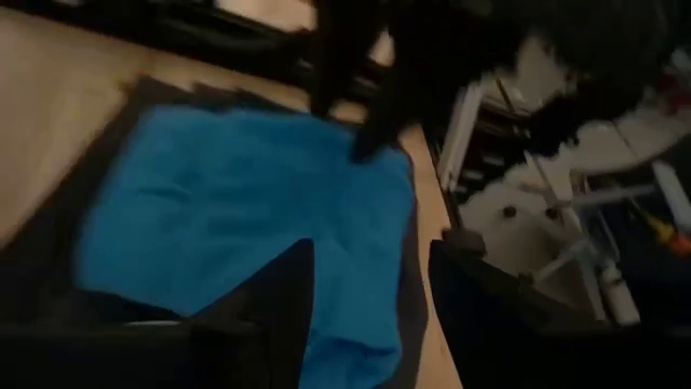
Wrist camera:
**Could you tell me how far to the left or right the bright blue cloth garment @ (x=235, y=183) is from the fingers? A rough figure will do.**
left: 8 centimetres

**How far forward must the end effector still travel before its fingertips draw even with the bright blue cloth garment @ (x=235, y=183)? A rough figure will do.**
roughly 10 centimetres

